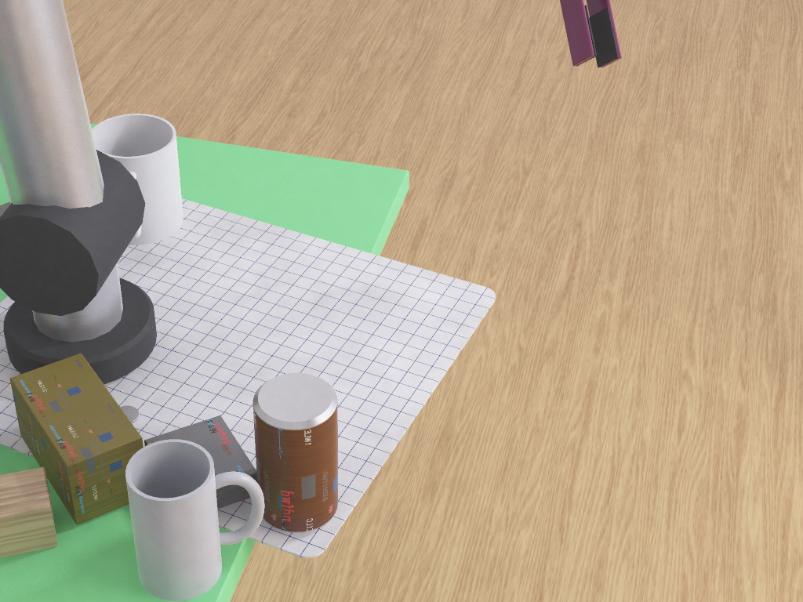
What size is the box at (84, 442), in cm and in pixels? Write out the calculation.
Real span ≈ 14.1 cm
Endpoints: (38, 368), (124, 505)
Span in pixels = √((124 - 38)² + (505 - 368)²) = 162 px
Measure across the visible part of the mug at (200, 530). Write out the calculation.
Real span ≈ 12.1 cm
Endpoints: (188, 441), (208, 590)
Span in pixels = √((208 - 188)² + (590 - 441)²) = 150 px
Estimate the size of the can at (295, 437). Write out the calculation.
Real span ≈ 13.3 cm
Endpoints: (295, 373), (295, 532)
Span in pixels = 532 - 373 = 159 px
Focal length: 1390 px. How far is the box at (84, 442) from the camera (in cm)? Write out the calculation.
Depth = focal length × real span / span in pixels = 1390 × 14.1 / 162 = 121.0 cm
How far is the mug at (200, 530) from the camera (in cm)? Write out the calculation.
Depth = focal length × real span / span in pixels = 1390 × 12.1 / 150 = 112.1 cm
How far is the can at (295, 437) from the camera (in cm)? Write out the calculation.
Depth = focal length × real span / span in pixels = 1390 × 13.3 / 159 = 116.3 cm
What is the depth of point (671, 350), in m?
2.602
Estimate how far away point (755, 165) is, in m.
3.133
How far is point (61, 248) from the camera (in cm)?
118.2
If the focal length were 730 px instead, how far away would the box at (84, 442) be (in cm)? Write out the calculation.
Depth = focal length × real span / span in pixels = 730 × 14.1 / 162 = 63.5 cm
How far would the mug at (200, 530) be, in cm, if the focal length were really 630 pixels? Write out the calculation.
Depth = focal length × real span / span in pixels = 630 × 12.1 / 150 = 50.8 cm
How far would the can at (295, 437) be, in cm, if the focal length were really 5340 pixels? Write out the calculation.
Depth = focal length × real span / span in pixels = 5340 × 13.3 / 159 = 446.7 cm
